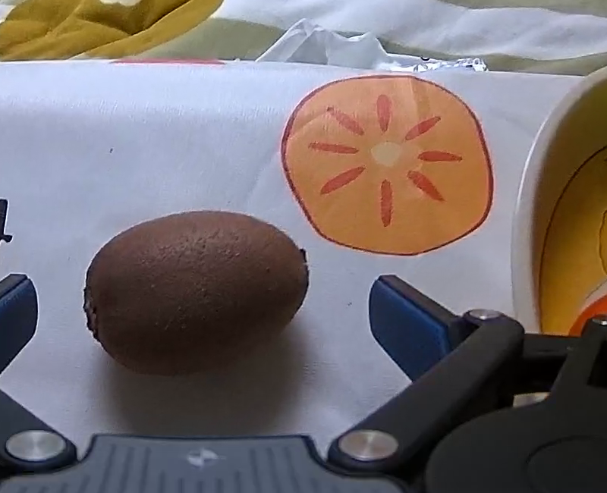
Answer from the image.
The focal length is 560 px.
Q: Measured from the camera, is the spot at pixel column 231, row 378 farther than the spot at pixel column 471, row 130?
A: No
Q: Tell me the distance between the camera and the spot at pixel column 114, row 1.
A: Looks like 20.6 inches.
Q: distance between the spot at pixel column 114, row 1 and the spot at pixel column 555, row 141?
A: Just about 19.5 inches.
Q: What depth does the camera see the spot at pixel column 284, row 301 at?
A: It's roughly 6.5 inches from the lens.
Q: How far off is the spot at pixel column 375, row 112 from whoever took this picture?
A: Somewhere near 8.9 inches.
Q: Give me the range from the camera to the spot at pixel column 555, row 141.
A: The depth is 7.0 inches.
